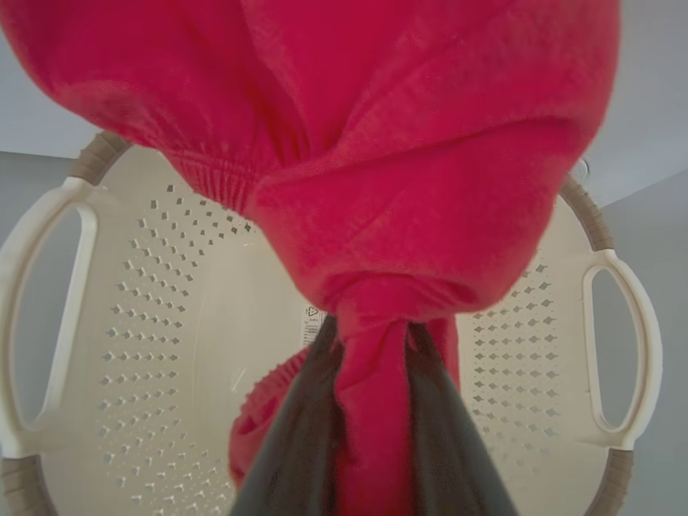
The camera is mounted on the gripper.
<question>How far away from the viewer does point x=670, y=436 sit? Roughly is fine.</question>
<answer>0.36 metres</answer>
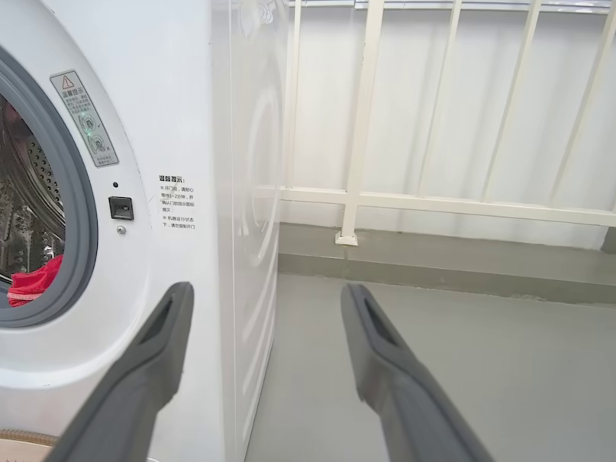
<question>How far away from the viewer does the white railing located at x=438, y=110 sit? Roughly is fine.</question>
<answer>1.21 metres</answer>
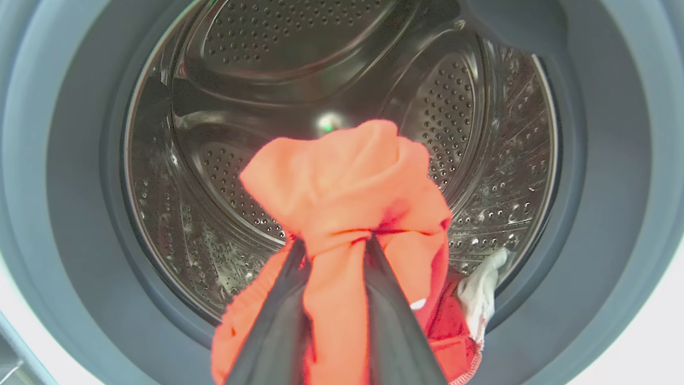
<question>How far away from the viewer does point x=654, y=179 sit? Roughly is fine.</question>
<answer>0.13 metres</answer>
